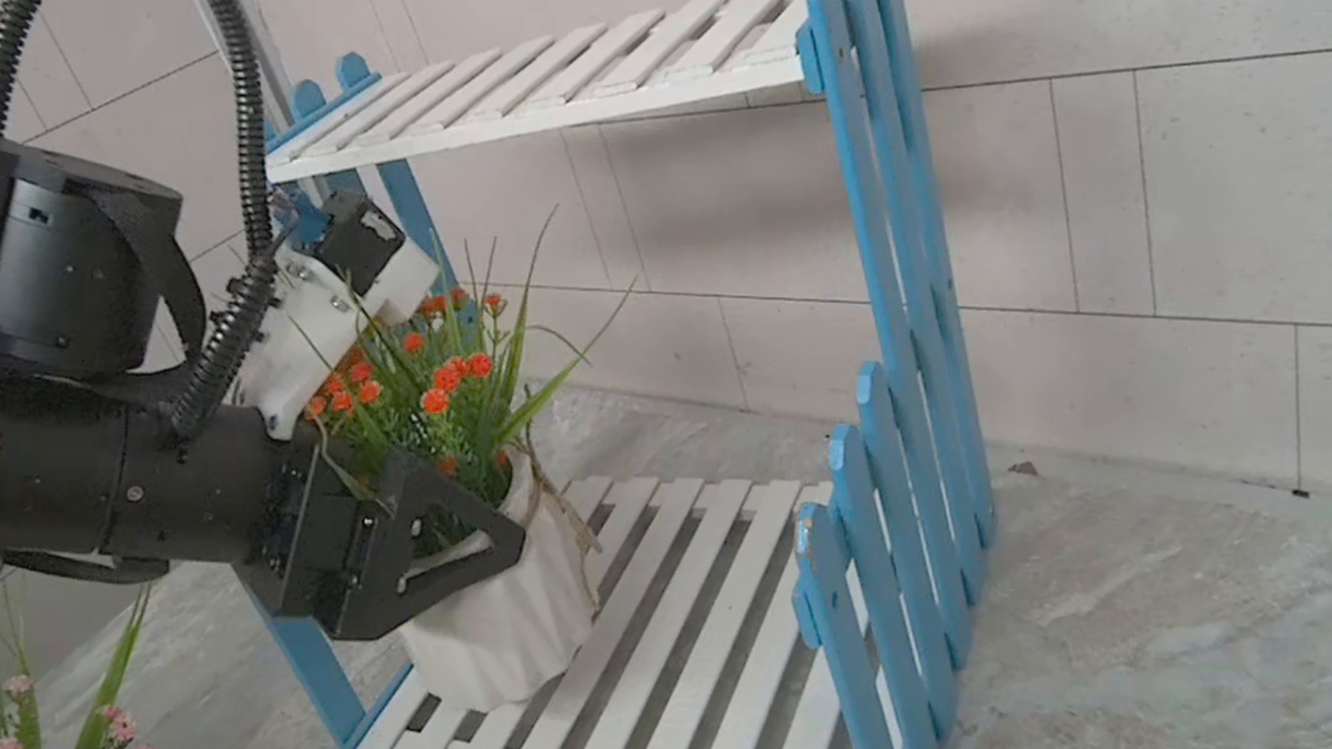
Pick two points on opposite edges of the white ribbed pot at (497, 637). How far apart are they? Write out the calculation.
Physical size ≈ 10.7 cm
Edge pixels: (447, 699), (576, 515)
Size in pixels = √((576 - 447)² + (699 - 515)²) = 225 px
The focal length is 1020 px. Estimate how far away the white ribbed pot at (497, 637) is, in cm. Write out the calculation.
Depth = focal length × physical size / size in pixels = 1020 × 10.7 / 225 = 48.5 cm
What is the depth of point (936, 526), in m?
0.422
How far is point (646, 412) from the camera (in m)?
0.739
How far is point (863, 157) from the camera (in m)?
0.348
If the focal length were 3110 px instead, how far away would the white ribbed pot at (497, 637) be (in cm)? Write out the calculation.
Depth = focal length × physical size / size in pixels = 3110 × 10.7 / 225 = 147.9 cm
